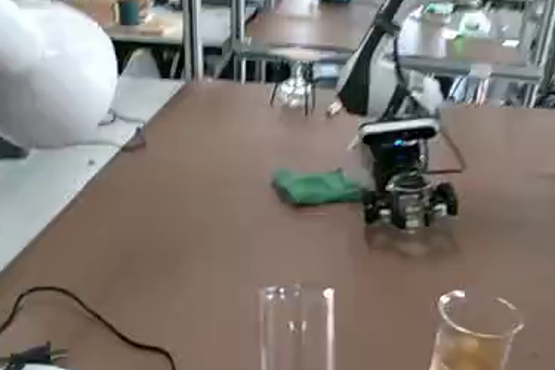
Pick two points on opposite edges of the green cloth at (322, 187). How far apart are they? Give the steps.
Actual size ≈ 15.1 cm
Edge pixels: (274, 187), (361, 187)
Size in pixels = 361 - 274 = 87 px
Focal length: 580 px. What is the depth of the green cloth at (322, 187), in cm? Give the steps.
Depth = focal length * actual size / size in pixels = 580 * 15.1 / 87 = 100.7 cm
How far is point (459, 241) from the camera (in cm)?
86.5
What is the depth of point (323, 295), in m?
0.144
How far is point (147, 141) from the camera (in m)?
1.153
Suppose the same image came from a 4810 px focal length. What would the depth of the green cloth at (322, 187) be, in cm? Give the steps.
Depth = focal length * actual size / size in pixels = 4810 * 15.1 / 87 = 834.8 cm
